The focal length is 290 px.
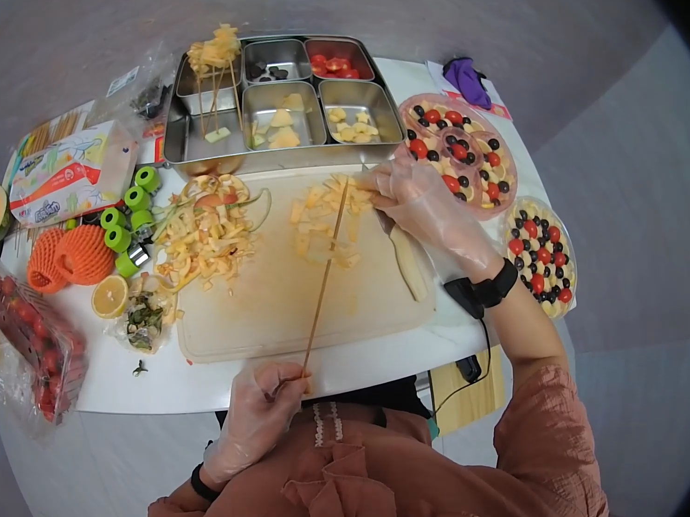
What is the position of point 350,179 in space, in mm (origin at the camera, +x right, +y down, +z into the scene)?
(9, -109, 386)

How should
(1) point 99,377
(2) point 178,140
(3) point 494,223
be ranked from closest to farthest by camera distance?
(1) point 99,377, (2) point 178,140, (3) point 494,223

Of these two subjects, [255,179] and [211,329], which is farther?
[255,179]

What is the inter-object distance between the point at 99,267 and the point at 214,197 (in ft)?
0.577

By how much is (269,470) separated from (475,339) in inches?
12.70

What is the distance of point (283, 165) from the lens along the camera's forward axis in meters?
0.368

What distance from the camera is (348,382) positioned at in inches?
12.79

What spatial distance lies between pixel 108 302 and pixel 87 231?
0.317 feet

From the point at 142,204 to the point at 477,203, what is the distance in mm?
489

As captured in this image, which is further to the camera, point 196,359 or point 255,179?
point 255,179

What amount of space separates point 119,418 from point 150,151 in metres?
0.970

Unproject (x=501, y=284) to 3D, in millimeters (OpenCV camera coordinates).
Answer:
(180, 28, 291)

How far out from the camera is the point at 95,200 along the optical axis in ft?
0.872

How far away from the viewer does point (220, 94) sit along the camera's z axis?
35.0cm

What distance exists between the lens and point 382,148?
399mm

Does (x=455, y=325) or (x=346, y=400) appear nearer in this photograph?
(x=455, y=325)

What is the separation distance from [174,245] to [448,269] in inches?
13.37

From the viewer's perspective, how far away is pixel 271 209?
1.173ft

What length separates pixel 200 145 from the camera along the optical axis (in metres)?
0.425

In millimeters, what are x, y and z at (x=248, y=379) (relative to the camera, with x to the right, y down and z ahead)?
(-90, 116, 245)

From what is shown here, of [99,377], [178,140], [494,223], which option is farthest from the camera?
[494,223]

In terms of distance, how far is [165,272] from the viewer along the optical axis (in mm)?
304

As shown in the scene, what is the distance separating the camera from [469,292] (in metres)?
0.339
